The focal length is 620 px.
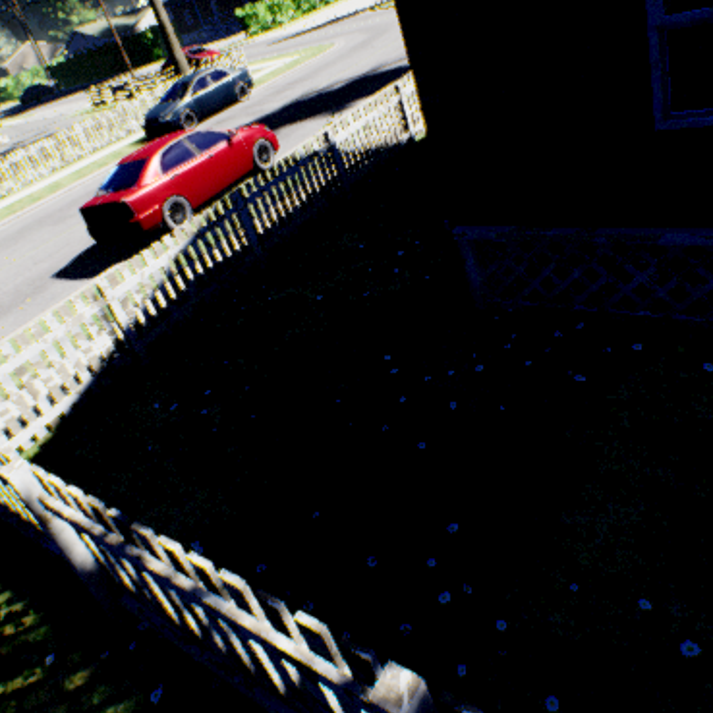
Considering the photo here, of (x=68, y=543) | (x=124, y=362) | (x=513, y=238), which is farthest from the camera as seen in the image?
(x=124, y=362)

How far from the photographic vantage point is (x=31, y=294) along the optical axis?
12016mm

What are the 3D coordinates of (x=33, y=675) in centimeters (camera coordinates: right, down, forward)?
(-245, 236, 492)

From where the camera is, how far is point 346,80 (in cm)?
2084

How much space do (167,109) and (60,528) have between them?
20.1 metres

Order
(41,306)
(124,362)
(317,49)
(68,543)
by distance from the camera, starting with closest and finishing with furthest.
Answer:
(68,543), (124,362), (41,306), (317,49)

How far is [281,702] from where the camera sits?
383cm

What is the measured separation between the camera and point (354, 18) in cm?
3742

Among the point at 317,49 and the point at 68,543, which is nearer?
the point at 68,543

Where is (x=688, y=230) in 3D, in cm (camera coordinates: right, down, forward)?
(277, -108, 518)

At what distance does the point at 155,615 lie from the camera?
15.0ft

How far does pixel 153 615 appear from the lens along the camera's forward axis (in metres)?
4.56

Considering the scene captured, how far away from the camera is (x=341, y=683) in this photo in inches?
107

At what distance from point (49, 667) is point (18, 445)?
10.1 ft

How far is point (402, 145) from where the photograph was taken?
491 inches

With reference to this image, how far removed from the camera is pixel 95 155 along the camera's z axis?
74.7 feet

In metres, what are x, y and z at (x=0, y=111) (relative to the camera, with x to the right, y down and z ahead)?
(-42.59, -29.47, 69.15)

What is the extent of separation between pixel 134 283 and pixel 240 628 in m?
5.90

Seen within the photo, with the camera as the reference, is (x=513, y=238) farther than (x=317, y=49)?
No

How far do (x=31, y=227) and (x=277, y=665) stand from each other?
16730 mm

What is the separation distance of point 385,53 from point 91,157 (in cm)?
1215

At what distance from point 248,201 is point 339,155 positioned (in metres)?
2.34

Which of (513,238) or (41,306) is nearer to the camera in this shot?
(513,238)
